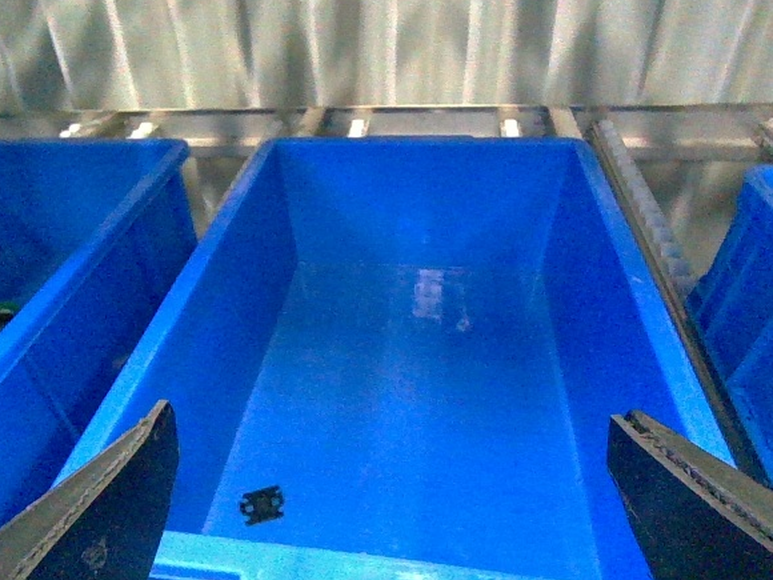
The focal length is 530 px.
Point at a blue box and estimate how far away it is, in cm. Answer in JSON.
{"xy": [404, 332], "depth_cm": 61.9}
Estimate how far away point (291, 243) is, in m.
0.703
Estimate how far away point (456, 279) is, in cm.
69.3
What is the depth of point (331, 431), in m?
0.513
